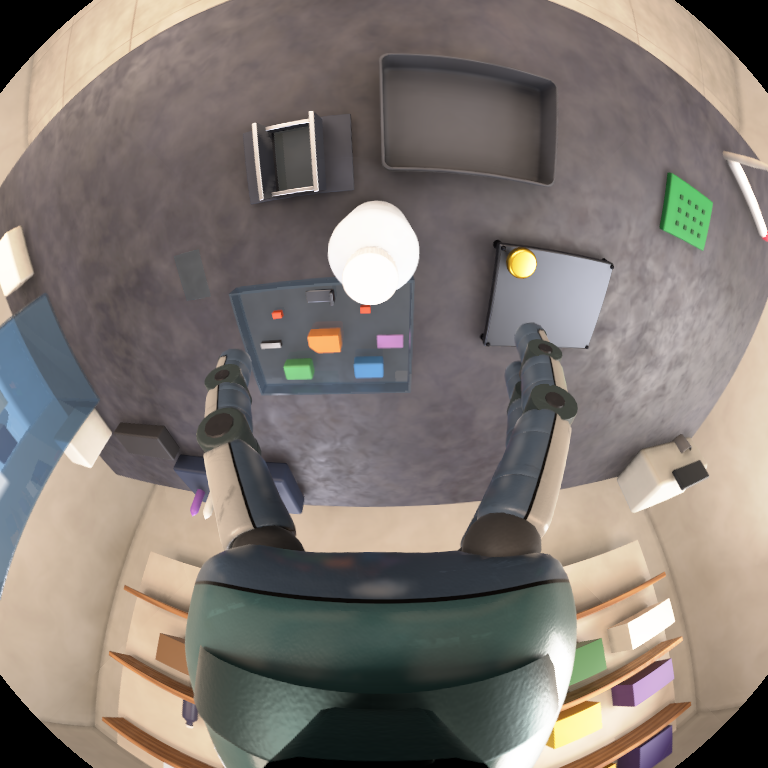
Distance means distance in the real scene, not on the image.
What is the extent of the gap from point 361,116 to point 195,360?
41.8cm

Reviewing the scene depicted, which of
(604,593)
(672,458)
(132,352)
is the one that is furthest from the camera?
(604,593)

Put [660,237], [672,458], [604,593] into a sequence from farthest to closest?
[604,593]
[672,458]
[660,237]

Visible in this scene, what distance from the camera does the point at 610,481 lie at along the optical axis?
2004mm

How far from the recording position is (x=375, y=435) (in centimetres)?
51.2

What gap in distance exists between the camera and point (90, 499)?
125.8cm

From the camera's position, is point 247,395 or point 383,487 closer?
point 247,395

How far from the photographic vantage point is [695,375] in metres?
0.422

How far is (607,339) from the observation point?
1.237 feet

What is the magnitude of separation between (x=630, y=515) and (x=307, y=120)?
3036 millimetres

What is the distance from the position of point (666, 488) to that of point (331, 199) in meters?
1.011

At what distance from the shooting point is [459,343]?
390 mm

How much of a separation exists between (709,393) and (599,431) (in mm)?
482

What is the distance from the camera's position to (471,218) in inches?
11.11

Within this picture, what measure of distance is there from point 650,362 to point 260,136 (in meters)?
0.709

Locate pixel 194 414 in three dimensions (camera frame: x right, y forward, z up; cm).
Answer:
(-37.2, 48.4, -6.0)

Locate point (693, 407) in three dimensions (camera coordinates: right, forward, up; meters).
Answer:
(0.902, 0.496, -0.068)

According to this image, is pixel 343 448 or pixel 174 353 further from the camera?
pixel 343 448

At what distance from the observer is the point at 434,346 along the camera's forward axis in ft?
1.292

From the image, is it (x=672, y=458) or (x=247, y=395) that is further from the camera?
(x=672, y=458)

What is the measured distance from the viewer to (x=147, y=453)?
0.519 metres

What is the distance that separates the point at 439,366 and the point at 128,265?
504 millimetres

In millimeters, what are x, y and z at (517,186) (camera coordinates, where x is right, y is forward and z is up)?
(152, 252, 224)
